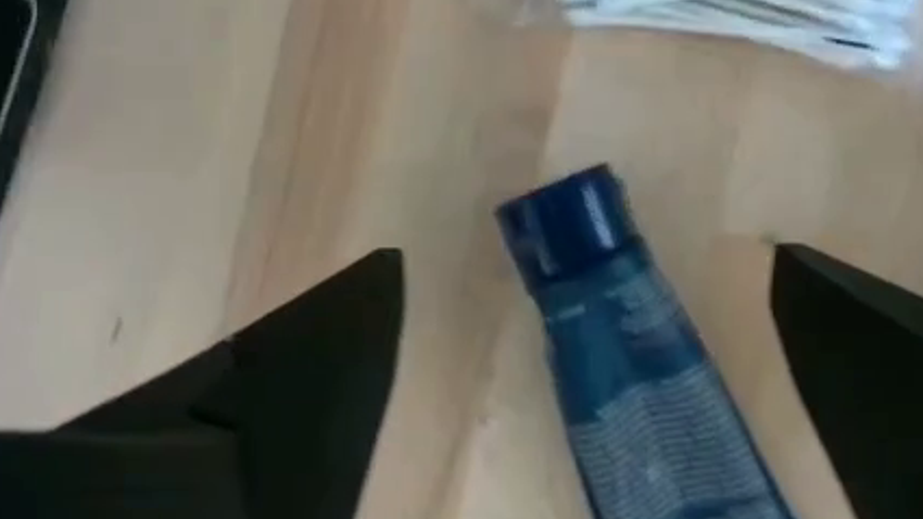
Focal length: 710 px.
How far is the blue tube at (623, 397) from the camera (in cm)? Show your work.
Real size ≈ 3.4 cm
Edges: (566, 428), (706, 354)
Apparent size = √((706 - 566)² + (428 - 354)²) = 158 px
Distance from the camera = focal length × real size / apparent size = 710 × 3.4 / 158 = 15.3 cm
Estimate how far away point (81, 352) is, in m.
0.183
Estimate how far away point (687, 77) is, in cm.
17.6
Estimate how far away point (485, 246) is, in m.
0.177
